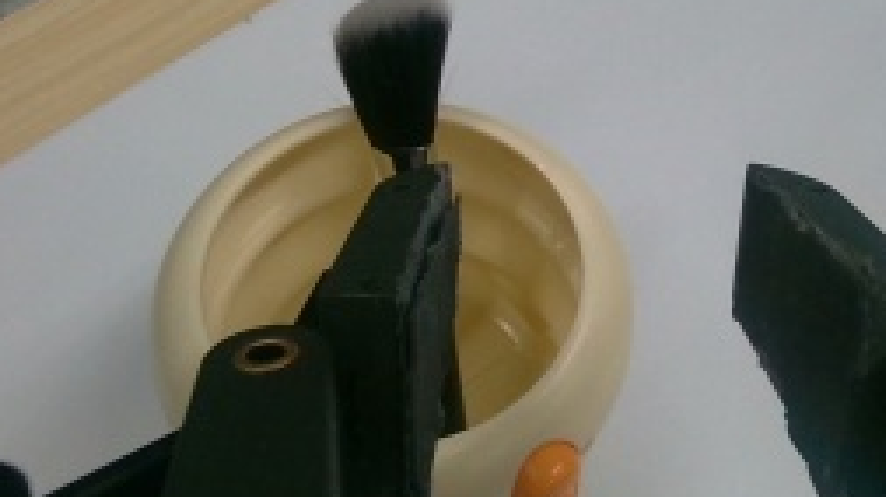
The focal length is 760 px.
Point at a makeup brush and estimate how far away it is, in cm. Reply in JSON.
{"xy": [393, 26], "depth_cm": 15.9}
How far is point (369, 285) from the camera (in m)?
0.074
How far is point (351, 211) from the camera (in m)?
0.211
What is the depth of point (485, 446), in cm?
13.8
